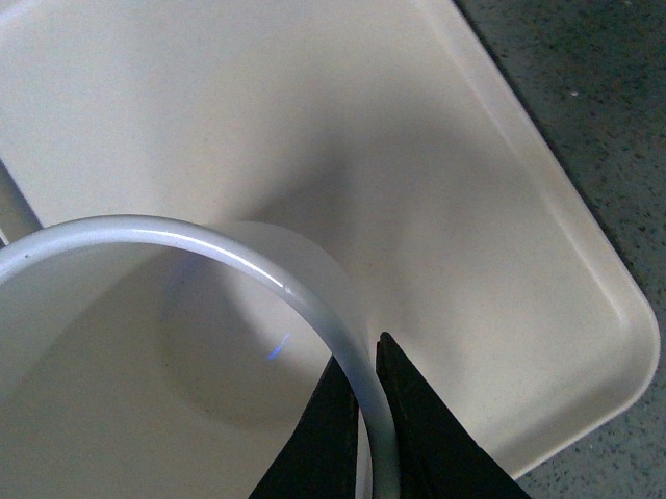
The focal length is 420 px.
1. What distance separates the plate at pixel 500,260 from the camera?
approx. 18.1 centimeters
2. Where along the depth axis is the point at 335,213, counting from the camera?
approx. 17.9 centimeters
3. Compute the depth of the point at 426,327 in camera coordinates.
approx. 17.9 centimeters
4. If I'm looking through this camera, how far away is the point at 541,35?
approx. 18.5 centimeters
5. Which one is less deep in the scene, the point at 531,88 or the point at 49,267?
the point at 49,267
6. What's the distance to the point at 131,122 from the camera position?
approx. 17.8 centimeters
7. Please estimate how far the plate at pixel 500,260 lies from the point at 531,88.
approx. 7.9 centimeters
8. Depth estimate for the point at 54,89, please.
approx. 17.7 centimeters
